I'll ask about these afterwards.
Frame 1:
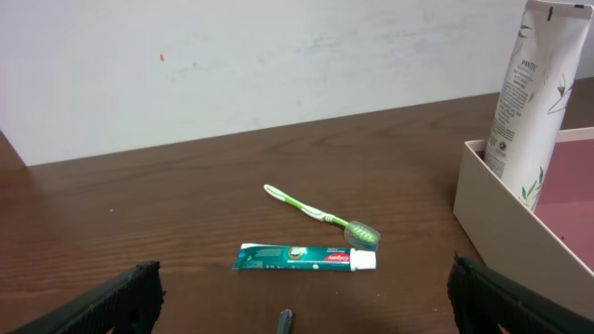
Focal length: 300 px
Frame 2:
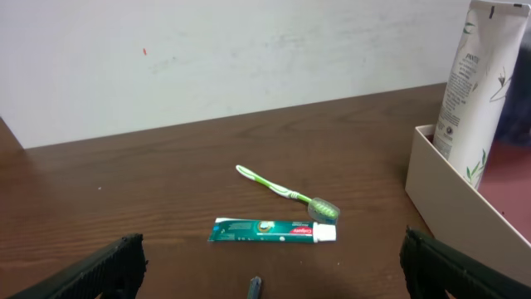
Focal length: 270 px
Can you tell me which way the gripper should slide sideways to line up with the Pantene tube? Right
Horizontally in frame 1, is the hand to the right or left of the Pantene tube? Left
